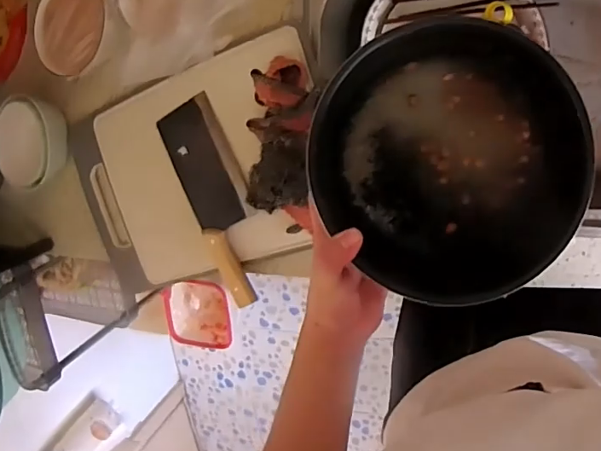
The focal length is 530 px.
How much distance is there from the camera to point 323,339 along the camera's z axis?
1.499 ft

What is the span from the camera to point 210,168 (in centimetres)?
71.2

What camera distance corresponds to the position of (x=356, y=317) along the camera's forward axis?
0.46 m

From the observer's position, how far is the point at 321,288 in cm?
43.7

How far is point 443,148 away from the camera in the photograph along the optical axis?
1.686 feet

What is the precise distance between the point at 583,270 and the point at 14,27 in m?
1.01

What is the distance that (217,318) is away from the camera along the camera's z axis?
5.463ft

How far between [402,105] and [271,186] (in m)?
0.20

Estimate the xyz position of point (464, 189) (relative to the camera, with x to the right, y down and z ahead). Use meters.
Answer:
(0.166, -0.037, 0.518)

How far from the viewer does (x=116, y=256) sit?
0.82 meters

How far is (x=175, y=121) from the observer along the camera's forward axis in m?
0.72

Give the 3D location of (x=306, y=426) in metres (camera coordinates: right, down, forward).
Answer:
(-0.001, 0.181, 0.456)

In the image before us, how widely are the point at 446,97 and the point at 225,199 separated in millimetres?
342

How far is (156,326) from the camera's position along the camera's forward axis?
1578 millimetres

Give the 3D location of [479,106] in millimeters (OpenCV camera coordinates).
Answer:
(171, -116, 482)
